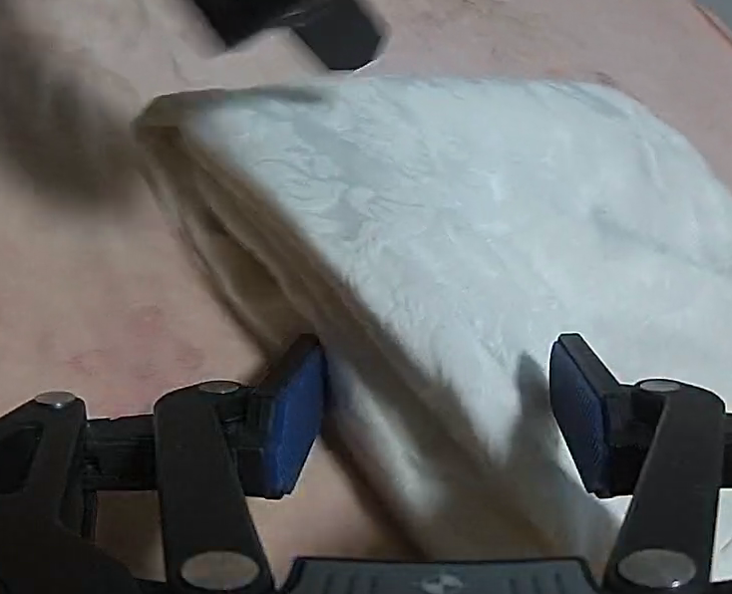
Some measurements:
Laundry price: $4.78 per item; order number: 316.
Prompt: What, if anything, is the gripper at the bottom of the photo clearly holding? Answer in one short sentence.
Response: It isn't clearly holding anything; its jaws are open over a folded white cloth.

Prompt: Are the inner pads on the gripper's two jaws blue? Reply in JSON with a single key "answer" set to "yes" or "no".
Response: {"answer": "yes"}

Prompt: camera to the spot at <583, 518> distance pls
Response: I'd say 5.2in.

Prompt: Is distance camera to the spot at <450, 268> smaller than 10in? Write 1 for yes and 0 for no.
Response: 1

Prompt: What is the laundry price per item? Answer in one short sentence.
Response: The laundry price is $4.78 per item.

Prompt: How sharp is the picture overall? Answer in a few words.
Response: Somewhat soft and blurry

